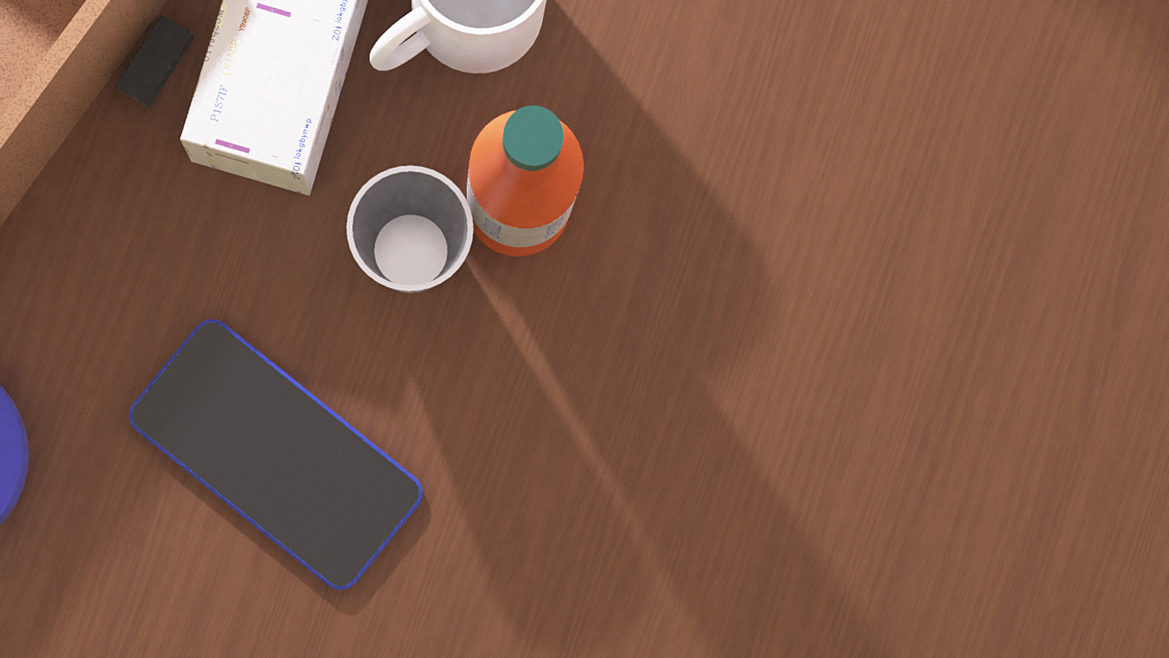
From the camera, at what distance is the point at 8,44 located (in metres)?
1.609

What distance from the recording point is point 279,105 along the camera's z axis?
1.541 metres

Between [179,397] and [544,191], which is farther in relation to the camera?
[179,397]

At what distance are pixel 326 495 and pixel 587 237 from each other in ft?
0.688

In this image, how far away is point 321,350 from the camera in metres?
1.604

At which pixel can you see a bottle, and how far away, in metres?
[523,180], 1.434 metres

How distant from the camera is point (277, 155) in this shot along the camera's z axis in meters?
1.539

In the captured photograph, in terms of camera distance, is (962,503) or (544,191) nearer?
(544,191)

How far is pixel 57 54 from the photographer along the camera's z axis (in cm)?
149.2

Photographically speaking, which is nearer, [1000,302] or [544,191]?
[544,191]

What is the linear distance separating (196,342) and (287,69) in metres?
0.167

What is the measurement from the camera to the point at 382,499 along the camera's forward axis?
158.9 cm

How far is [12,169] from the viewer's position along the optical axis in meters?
1.539

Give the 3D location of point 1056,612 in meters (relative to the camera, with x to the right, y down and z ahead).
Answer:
(0.270, 0.162, 1.612)

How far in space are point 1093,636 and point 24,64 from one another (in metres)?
0.691

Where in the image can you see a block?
(154, 61)

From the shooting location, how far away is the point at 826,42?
1639 millimetres

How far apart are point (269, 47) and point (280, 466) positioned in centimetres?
23.5

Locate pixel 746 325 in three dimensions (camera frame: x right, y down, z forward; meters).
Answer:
(0.093, -0.002, 1.619)
